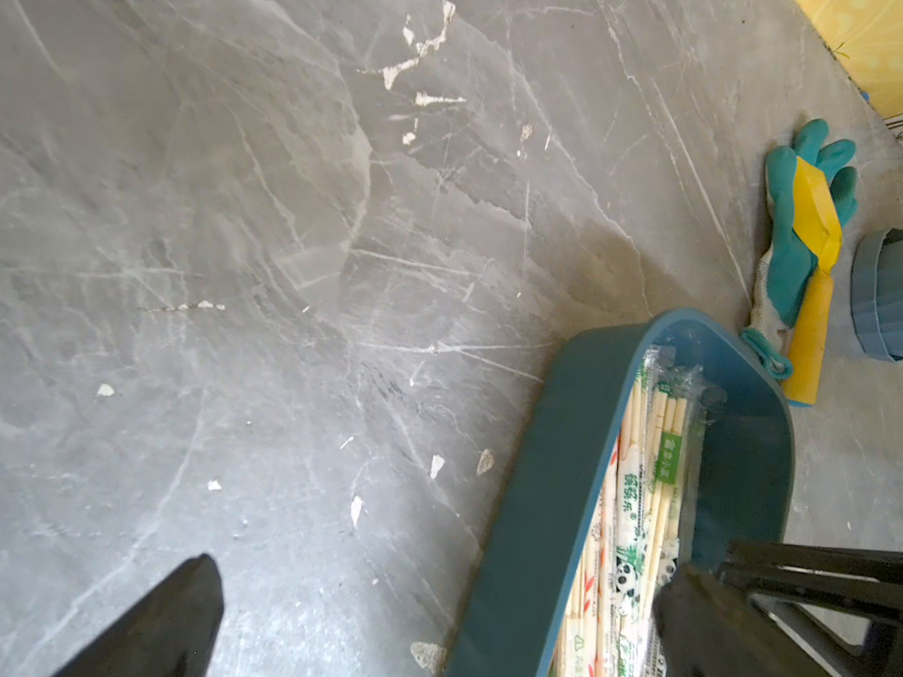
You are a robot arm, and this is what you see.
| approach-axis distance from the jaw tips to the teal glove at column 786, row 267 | 29 centimeters. |
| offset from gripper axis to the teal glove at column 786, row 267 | Right 29 centimeters and down 4 centimeters. |
